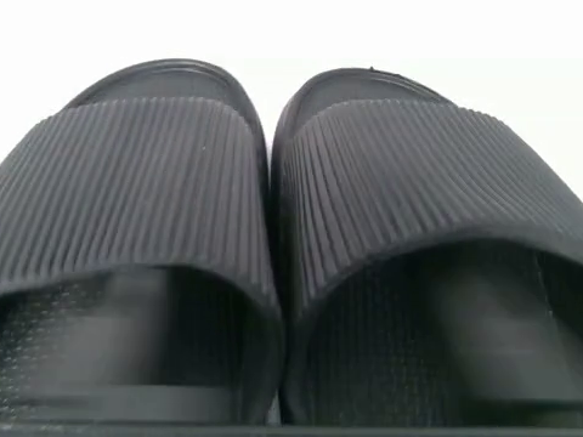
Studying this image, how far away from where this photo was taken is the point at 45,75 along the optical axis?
0.22m

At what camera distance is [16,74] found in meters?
0.22

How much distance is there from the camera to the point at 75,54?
225mm

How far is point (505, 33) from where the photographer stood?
10.87 inches

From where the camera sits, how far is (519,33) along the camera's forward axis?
27.8 centimetres

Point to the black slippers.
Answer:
[154, 181]
